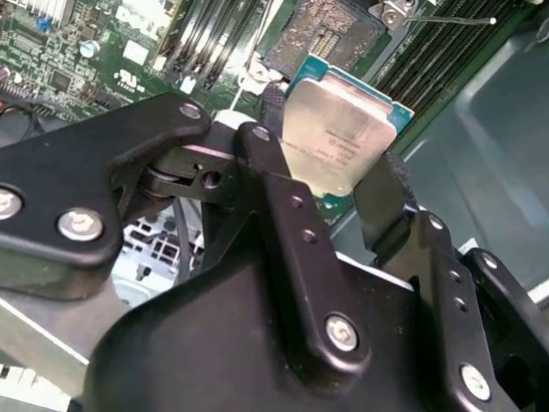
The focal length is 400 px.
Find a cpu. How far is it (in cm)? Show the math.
Pixel: (339, 135)
Endpoints: (284, 106), (376, 160)
Apparent size = √((376 - 284)² + (160 - 106)²) = 107 px
Actual size ≈ 4.1 cm
Distance = focal length × actual size / apparent size = 400 × 4.1 / 107 = 15.3 cm
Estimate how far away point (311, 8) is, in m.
0.23
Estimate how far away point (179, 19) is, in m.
0.22
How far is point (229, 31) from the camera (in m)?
0.24
